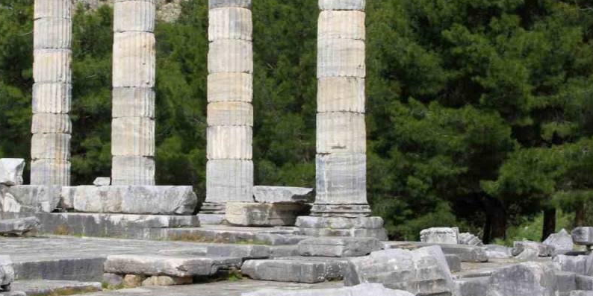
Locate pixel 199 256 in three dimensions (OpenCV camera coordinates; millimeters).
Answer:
(-995, 1115, 11124)

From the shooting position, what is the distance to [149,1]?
71.8ft

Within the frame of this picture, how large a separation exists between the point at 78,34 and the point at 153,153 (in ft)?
39.4

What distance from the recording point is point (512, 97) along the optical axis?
71.4ft

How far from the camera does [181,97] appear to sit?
2791cm

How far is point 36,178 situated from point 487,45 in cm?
965

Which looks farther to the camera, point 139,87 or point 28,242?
point 139,87

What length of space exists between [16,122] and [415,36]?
12223 mm

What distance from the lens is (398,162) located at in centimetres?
2276

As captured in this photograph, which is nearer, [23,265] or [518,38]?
[23,265]

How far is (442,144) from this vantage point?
72.1 ft

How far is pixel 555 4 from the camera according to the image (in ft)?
74.9

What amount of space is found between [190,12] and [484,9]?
15.3 metres

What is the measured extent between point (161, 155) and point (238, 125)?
25.0ft

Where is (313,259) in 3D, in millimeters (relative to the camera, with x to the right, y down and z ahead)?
(180, 1207, 11798)

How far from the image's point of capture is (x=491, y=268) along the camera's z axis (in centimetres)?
1267

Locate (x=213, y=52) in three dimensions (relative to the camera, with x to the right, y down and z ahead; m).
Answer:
(-1.61, -1.85, 21.13)

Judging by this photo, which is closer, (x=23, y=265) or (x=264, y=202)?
(x=23, y=265)

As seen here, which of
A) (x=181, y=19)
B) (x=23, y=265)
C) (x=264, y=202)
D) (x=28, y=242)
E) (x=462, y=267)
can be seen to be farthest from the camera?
(x=181, y=19)

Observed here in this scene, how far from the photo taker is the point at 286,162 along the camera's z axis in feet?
84.3

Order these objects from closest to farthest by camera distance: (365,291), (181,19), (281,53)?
(365,291), (281,53), (181,19)

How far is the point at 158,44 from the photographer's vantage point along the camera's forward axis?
3572 centimetres

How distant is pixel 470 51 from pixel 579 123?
2.54 meters
